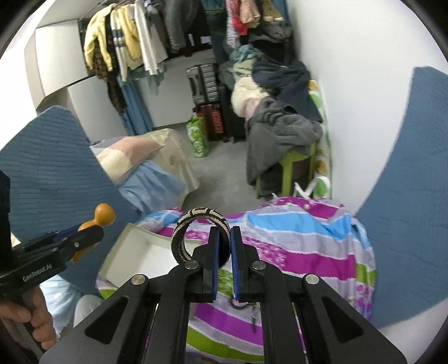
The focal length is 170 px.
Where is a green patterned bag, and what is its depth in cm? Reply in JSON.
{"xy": [197, 137], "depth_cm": 151.0}
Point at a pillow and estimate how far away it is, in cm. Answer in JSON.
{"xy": [126, 154], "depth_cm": 56.1}
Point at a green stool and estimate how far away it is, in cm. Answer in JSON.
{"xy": [288, 167], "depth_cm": 75.7}
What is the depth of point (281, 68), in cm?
86.3
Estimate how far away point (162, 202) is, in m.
0.738
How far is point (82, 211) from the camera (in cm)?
36.1
